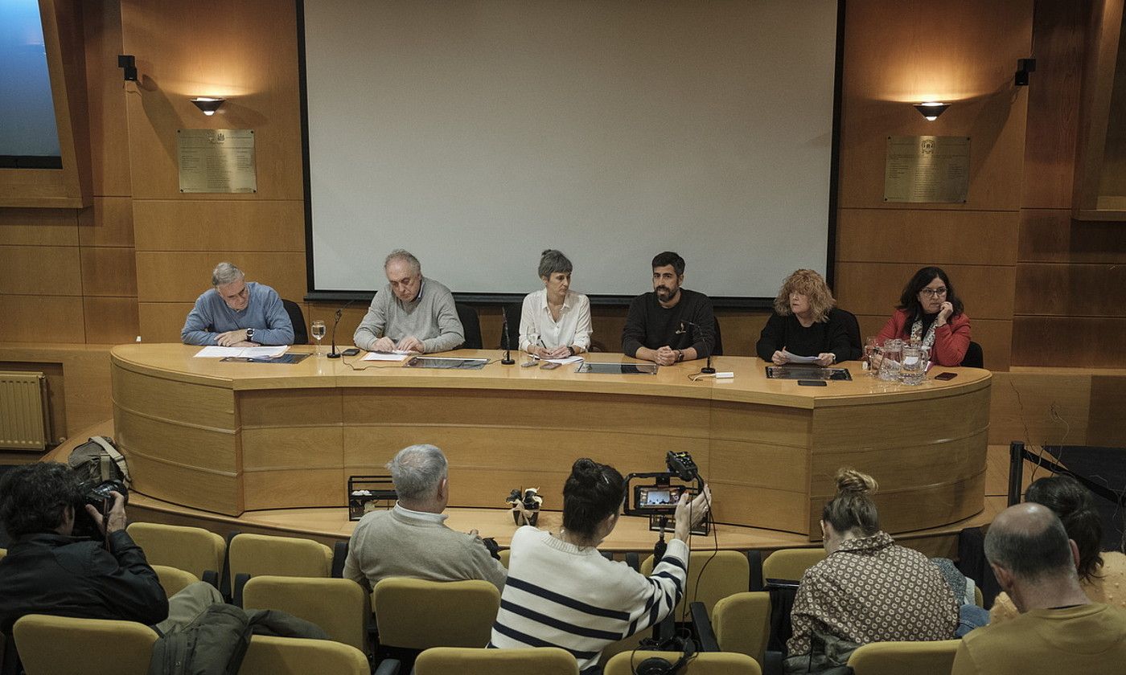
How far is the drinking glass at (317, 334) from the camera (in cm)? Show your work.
Opposite edges: (318, 319), (318, 346)
Real size parallel to the image plane ~ 13.1 cm
Size in pixels = 346 - 319 = 27 px
Focal length ~ 990 px
Depth = focal length * real size / size in pixels = 990 * 13.1 / 27 = 480.3 cm
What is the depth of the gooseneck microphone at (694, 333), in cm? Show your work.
Opposite edges: (714, 319), (714, 372)
Real size parallel to the image plane ~ 27.2 cm
Size in pixels = 372 - 319 = 53 px
Depth = focal length * real size / size in pixels = 990 * 27.2 / 53 = 508.1 cm
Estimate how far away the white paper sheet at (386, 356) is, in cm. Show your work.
Opposite edges: (364, 355), (412, 356)
Real size parallel to the image plane ~ 24.3 cm
Size in pixels = sqrt((412 - 364)**2 + (356 - 355)**2) = 48 px
Depth = focal length * real size / size in pixels = 990 * 24.3 / 48 = 501.2 cm
